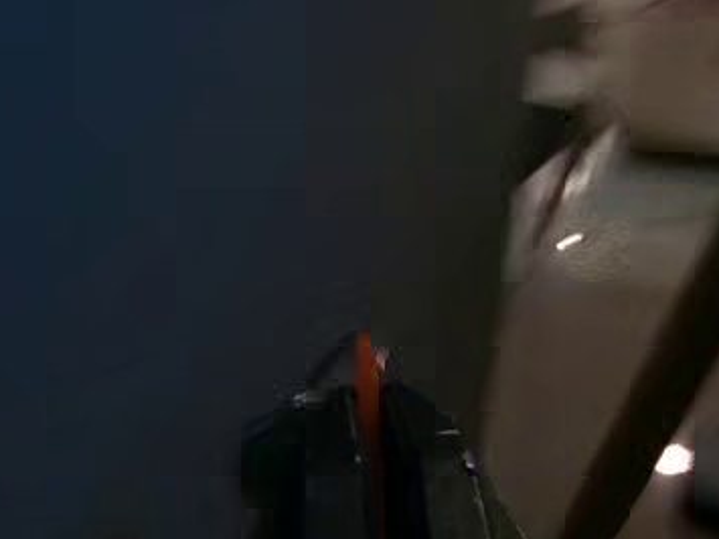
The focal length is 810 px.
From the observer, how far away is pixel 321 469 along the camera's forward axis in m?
0.085

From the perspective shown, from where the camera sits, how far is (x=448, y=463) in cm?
8.5

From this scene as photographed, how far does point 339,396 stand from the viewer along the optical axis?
103mm

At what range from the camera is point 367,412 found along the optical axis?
0.105 meters

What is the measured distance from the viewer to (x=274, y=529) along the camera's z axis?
8.0cm

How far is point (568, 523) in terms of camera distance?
2.621ft
